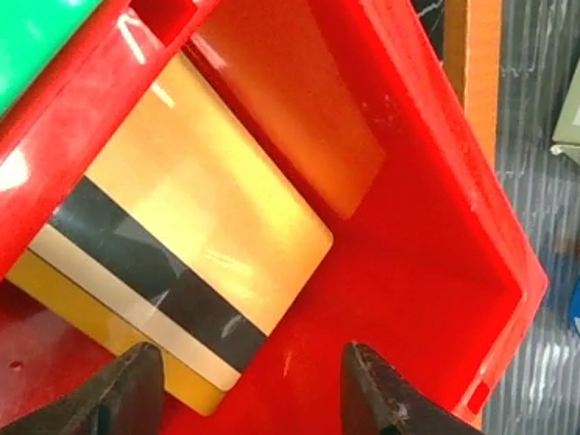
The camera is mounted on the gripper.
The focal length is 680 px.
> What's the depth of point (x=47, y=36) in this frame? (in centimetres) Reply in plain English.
Around 7.7 centimetres.
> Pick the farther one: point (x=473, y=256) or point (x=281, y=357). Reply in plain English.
That's point (x=281, y=357).
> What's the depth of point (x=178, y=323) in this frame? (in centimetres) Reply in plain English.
I'd say 16.5 centimetres.
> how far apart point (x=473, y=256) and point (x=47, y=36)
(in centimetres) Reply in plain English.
Approximately 10.4 centimetres.
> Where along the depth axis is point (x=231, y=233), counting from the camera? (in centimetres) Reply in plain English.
The camera is 16.9 centimetres from point (x=231, y=233).
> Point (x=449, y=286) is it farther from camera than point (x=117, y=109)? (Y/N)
Y
